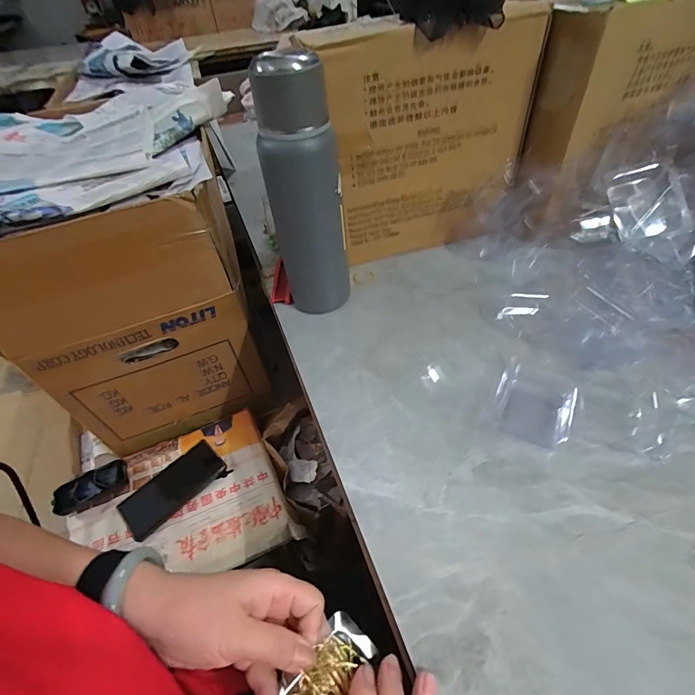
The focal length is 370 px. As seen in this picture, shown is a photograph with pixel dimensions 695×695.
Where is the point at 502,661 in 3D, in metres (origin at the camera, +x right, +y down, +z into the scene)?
(0.103, 0.210, 0.248)

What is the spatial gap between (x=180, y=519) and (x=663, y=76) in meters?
0.912

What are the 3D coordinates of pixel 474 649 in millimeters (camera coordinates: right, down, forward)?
(87, 206, 254)

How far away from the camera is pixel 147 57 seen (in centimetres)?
97.4

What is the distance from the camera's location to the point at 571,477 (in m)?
0.327

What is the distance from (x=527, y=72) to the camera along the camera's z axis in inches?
17.75

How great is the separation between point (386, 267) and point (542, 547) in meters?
0.395

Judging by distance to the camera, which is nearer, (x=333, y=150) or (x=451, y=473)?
(x=451, y=473)

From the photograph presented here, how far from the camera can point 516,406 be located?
1.247 feet

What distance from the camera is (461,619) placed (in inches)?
10.44

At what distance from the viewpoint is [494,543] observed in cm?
29.6

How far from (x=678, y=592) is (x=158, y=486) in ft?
2.932

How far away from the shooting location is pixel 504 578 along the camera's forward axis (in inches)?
11.00

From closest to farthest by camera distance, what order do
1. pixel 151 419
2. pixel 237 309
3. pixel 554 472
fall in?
pixel 554 472 < pixel 237 309 < pixel 151 419

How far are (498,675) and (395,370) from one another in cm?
26.5

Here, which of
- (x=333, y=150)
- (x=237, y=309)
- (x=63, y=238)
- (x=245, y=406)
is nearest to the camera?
(x=333, y=150)

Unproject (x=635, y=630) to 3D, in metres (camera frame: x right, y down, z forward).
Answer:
(0.196, 0.192, 0.253)

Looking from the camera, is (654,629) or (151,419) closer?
(654,629)

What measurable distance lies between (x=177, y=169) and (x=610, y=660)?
64.9cm

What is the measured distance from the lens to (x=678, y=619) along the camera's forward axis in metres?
0.255

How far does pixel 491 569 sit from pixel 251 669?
18.6 cm

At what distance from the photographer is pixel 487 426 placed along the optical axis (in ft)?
1.208
